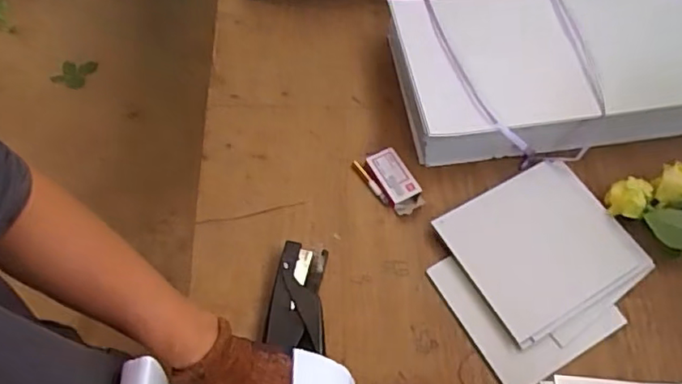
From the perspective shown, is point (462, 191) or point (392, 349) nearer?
point (392, 349)

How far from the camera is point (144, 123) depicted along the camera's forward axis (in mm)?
1871

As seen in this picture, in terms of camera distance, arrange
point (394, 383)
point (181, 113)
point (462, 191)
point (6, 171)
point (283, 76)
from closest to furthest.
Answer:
point (6, 171) → point (394, 383) → point (462, 191) → point (283, 76) → point (181, 113)

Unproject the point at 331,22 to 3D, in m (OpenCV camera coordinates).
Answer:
(-0.014, -0.249, 0.833)

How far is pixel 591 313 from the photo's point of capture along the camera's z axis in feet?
1.99

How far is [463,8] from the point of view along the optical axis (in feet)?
2.47

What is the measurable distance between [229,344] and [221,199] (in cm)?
23.4

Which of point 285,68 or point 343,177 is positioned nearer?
point 343,177

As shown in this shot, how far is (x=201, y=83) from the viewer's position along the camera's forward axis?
6.221 feet

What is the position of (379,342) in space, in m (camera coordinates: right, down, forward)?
(0.040, 0.157, 0.590)

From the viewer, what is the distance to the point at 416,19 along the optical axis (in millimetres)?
742

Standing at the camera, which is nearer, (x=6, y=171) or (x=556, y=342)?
(x=6, y=171)

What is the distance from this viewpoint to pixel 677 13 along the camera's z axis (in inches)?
29.62

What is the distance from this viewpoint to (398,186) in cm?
66.9

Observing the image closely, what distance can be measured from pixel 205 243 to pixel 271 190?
0.10 meters

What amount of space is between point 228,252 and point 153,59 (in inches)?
61.54

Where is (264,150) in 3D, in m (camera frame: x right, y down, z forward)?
(-0.095, -0.052, 0.702)

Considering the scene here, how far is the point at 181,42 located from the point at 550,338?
1781 millimetres

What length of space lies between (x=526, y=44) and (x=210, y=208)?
0.47 meters

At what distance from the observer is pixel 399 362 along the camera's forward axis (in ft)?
1.90

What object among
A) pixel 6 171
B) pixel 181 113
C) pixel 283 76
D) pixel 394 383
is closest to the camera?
pixel 6 171

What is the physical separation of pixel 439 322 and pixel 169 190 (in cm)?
132.0

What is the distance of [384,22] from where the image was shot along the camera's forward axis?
2.629ft
